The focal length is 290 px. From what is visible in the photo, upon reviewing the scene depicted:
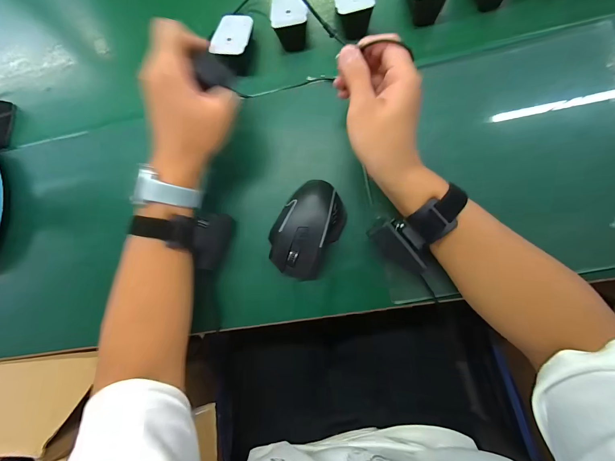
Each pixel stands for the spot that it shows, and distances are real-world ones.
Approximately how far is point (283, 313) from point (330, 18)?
0.396m

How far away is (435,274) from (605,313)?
0.145 metres

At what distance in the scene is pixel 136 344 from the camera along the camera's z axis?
29.3 cm

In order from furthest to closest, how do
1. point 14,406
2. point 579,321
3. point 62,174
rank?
point 14,406 → point 62,174 → point 579,321

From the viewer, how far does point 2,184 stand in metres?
0.409

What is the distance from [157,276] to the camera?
1.021 feet

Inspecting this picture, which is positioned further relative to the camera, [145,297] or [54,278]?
[54,278]

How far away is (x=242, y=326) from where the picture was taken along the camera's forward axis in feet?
1.208

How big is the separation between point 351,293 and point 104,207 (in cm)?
44.9

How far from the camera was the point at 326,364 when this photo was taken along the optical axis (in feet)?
1.676

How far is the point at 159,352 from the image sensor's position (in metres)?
0.307

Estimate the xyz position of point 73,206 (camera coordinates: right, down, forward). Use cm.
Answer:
(-37.8, -3.9, 47.0)

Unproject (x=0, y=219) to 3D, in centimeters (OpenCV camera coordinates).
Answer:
(-42.9, -1.5, 40.6)

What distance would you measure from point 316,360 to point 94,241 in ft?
1.435

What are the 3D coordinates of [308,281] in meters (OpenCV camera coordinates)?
(0.002, 0.064, 0.367)

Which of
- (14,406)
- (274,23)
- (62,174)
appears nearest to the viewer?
(274,23)

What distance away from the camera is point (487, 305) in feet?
0.966

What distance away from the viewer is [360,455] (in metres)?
0.338

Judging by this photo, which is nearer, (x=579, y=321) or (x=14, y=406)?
(x=579, y=321)

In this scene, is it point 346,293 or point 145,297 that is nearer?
point 145,297

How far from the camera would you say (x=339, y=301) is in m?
0.361

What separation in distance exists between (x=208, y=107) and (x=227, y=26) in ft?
0.509

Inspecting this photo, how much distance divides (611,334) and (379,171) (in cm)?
24.8
